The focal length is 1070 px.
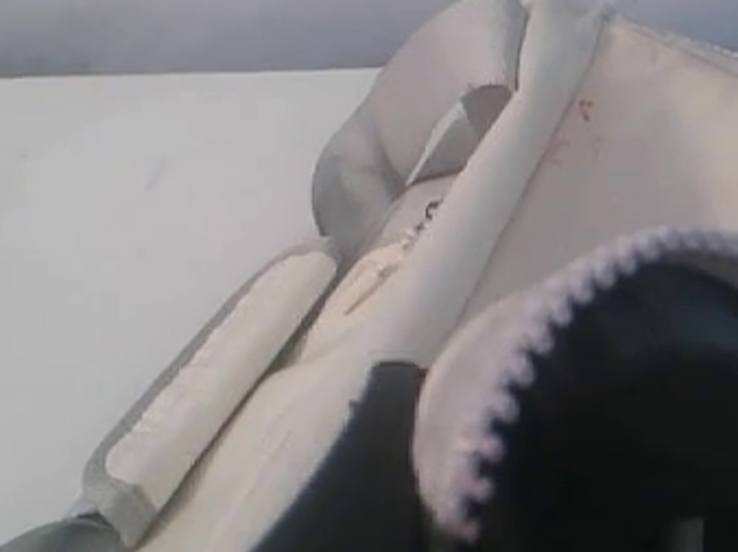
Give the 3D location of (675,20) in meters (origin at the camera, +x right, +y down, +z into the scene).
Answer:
(0.162, -0.134, 0.550)

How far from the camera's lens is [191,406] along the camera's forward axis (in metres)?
0.363

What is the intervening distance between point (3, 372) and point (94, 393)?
3.3 centimetres

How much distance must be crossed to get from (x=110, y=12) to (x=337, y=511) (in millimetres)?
424

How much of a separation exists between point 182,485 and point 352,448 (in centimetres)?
27.1

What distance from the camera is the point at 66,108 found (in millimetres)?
464

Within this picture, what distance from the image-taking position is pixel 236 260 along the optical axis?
425 mm

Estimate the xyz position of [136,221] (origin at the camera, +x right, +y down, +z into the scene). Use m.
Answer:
(-0.092, -0.022, 0.432)

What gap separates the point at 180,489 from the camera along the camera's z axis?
1.164ft

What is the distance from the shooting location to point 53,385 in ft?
1.264

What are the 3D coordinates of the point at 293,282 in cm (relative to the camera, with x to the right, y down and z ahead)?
(-2.7, 0.2, 39.8)

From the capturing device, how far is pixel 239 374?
36.9 centimetres

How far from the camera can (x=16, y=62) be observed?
0.486m

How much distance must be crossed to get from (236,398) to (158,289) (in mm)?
69

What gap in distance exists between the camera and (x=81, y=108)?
1.525 feet

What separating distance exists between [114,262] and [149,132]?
0.070 meters

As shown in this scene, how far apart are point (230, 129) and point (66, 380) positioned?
135 mm

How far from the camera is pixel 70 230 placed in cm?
42.6
